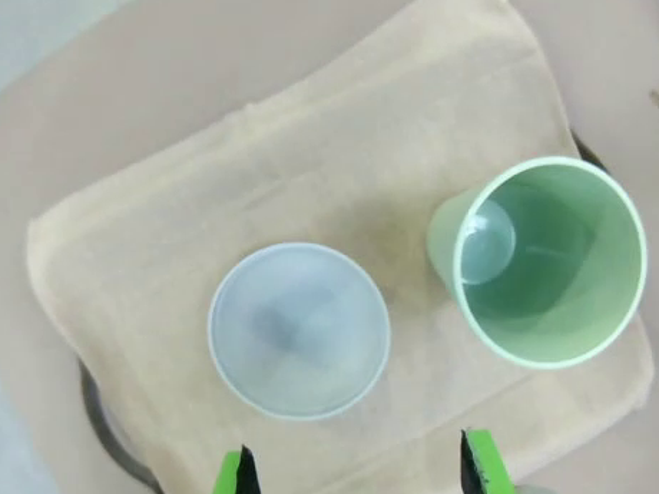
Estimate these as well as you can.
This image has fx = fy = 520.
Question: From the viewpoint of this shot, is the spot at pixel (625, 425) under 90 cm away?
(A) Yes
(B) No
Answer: (A)

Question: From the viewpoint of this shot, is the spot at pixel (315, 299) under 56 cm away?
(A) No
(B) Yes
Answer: (B)

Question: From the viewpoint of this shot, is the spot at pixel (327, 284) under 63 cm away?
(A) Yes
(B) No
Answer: (A)

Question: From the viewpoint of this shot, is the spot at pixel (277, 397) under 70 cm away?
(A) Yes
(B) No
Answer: (A)

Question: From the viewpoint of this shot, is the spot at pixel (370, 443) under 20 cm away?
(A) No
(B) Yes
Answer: (A)

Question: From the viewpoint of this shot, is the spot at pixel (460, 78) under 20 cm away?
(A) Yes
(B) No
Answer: (B)

